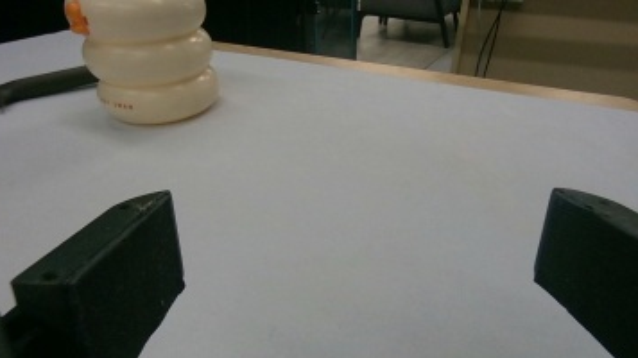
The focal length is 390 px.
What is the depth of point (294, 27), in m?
1.601
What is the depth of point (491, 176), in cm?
25.6
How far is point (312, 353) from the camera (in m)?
0.155
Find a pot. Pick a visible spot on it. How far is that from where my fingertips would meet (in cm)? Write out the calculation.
Where the fingertips would meet: pixel (361, 237), depth ~ 11.2 cm
Pot: pixel (149, 61), depth ~ 29.7 cm
Ahead = object depth - fingertip depth = 29.7 - 11.2 = 18.5 cm
Right of the fingertips ~ -14.8 cm
Down from the fingertips ~ -12.3 cm
Straight-line distance = sqrt(ahead**2 + right**2 + down**2) = sqrt(18.5**2 + (-14.8)**2 + (-12.3)**2) = 26.7 cm
